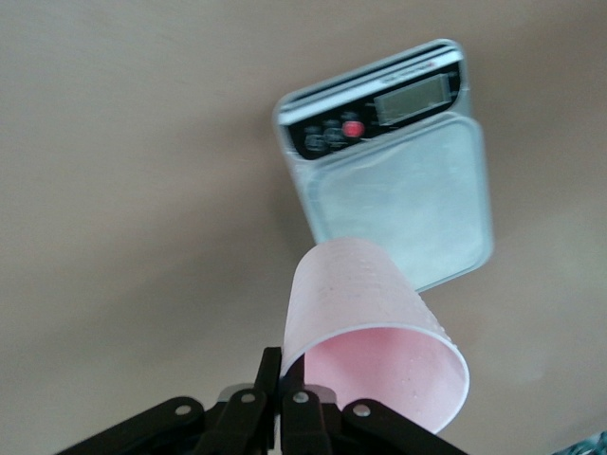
which one closer to camera, point (x=35, y=64) or point (x=43, y=427)? -> point (x=35, y=64)
does point (x=478, y=161) sit further than 0.22 m away from the lens -> yep
Does the camera see point (x=540, y=204) from a shorter distance than point (x=158, y=252)? -> nope
Judge whether point (x=278, y=379) lies more than 0.089 m away from the camera. -> yep
Determine the distance from point (x=278, y=379) to point (x=35, y=64). Report lengths in m. Just the number. -> 0.252
Distance of point (x=229, y=362) from the lens (m)? Just the number. -> 0.374
how far is it point (x=158, y=252) to point (x=43, y=427)
Report lengths in m. Just the number. -> 0.227
